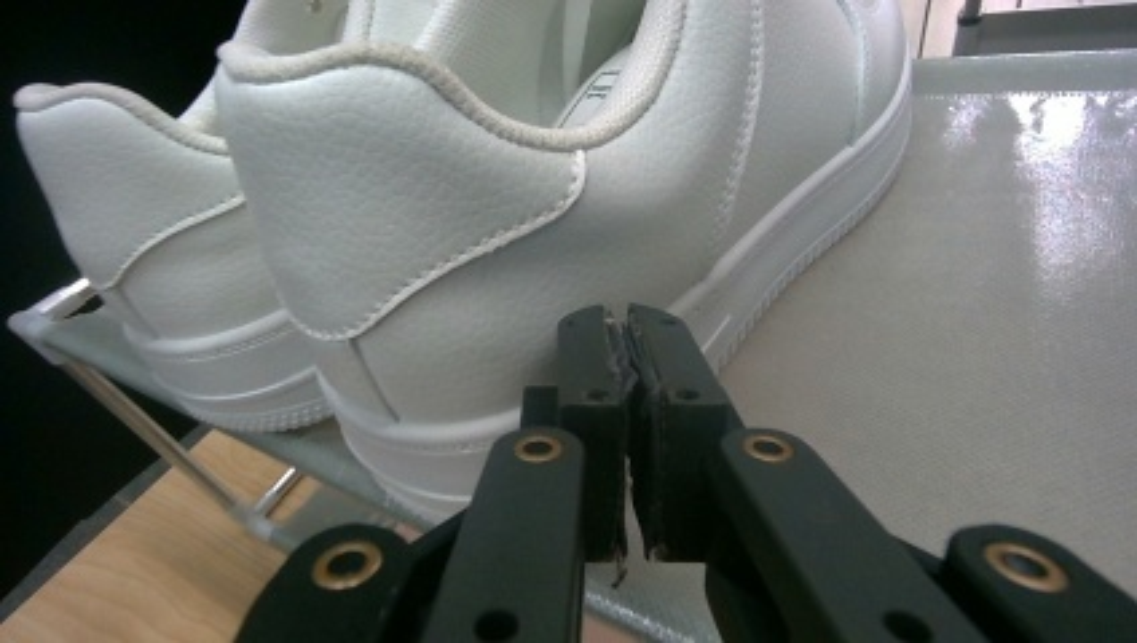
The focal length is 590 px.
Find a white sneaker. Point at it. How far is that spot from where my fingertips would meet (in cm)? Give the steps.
Where the fingertips would meet: pixel (613, 354), depth ≈ 11.2 cm
White sneaker: pixel (132, 167), depth ≈ 12.5 cm
Ahead = object depth - fingertip depth = 12.5 - 11.2 = 1.3 cm
Right of the fingertips ≈ -10.3 cm
Down from the fingertips ≈ -4.0 cm
Distance = √(ahead² + right² + down²) = √(1.3² + (-10.3)² + (-4.0)²) = 11.1 cm
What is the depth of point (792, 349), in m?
0.162
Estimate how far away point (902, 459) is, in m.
0.131
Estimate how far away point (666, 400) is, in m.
0.075
